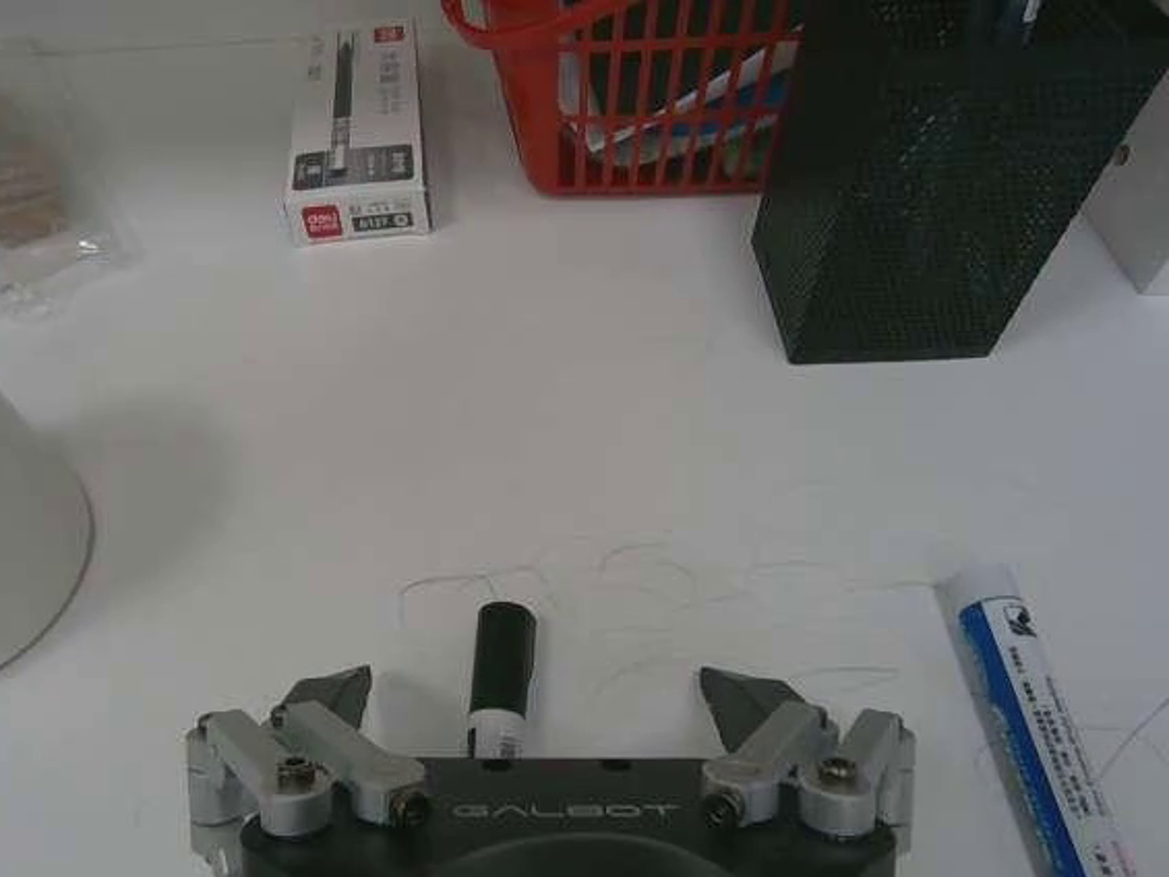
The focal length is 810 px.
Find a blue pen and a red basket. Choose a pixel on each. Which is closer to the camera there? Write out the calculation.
Blue pen: at (1056, 733), depth ≈ 19.5 cm
Red basket: at (644, 112), depth ≈ 30.6 cm
Compare the depths: 19.5 < 30.6
Closer: blue pen
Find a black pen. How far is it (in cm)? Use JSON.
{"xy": [501, 673], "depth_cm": 21.2}
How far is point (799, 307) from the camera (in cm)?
27.2
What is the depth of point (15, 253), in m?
0.34
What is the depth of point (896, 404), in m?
0.28
